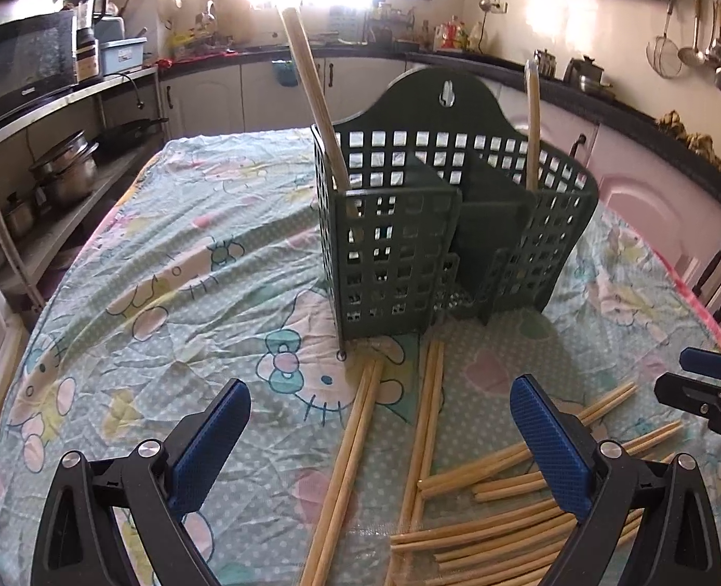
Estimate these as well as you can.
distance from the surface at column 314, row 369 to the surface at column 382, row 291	6.3 centimetres
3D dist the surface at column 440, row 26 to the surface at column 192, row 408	214.9 centimetres
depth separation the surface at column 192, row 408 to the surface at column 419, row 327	4.8 centimetres
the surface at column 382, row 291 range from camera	18.1 centimetres
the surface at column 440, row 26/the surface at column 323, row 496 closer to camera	the surface at column 323, row 496
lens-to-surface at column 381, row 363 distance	19.5 centimetres
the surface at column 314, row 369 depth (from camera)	19.1 centimetres
